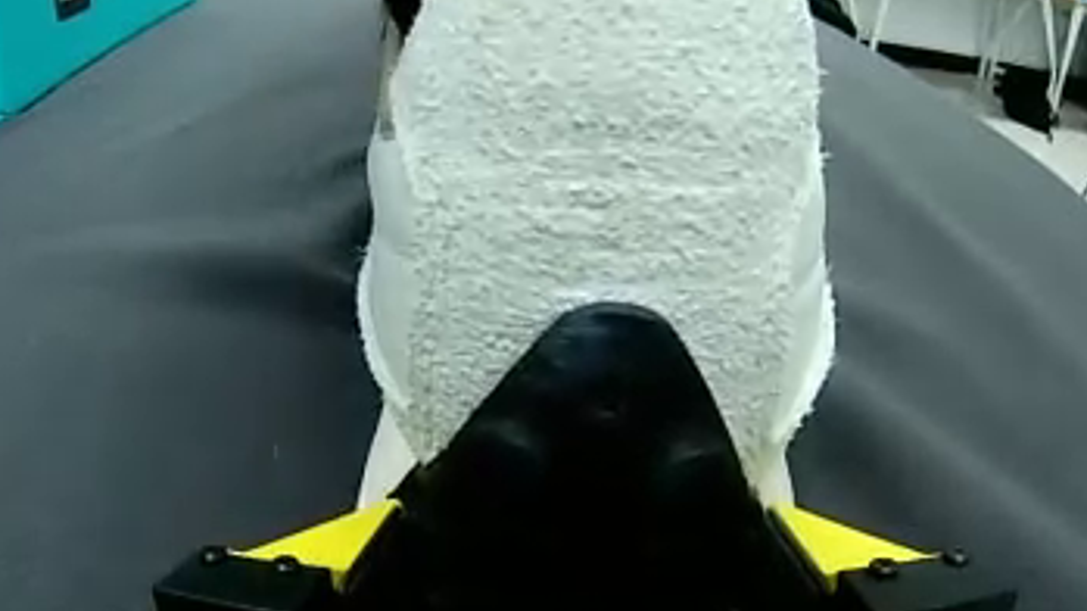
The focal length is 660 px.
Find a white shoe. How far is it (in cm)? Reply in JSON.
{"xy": [599, 107], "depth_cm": 8.2}
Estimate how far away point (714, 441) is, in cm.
8.5
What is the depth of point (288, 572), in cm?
6.7
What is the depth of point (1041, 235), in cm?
25.1
